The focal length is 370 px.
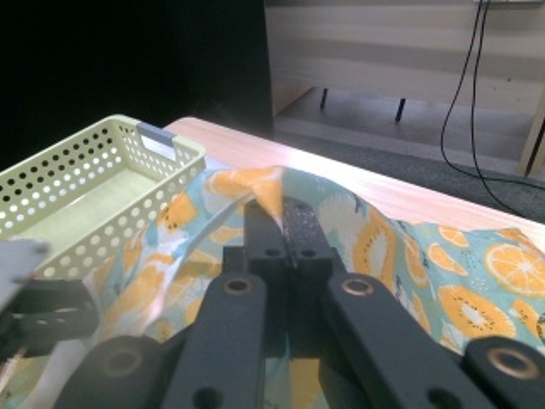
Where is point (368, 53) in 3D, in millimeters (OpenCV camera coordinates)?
(363, -574, 1438)

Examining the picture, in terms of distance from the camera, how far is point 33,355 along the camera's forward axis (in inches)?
7.44

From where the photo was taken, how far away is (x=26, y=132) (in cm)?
95.3

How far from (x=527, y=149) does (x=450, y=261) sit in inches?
50.64

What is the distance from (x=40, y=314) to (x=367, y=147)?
1.622 metres

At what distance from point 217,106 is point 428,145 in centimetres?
90.4

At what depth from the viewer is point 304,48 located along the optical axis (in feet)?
5.178

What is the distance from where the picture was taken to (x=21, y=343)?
7.15 inches

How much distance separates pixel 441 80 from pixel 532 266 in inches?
47.72

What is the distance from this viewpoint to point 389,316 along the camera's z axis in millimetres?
65

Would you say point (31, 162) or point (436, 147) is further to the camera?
point (436, 147)

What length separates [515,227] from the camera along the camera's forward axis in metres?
0.383

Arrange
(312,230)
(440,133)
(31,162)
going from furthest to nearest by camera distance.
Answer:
(440,133), (31,162), (312,230)

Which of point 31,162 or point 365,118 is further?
point 365,118

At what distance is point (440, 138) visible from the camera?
1.609 m

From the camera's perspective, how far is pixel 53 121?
1.006 meters

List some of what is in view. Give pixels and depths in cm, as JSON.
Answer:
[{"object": "fabric", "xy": [477, 282], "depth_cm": 30.7}]

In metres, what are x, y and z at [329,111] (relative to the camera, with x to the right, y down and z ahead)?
(0.297, -0.491, 1.989)
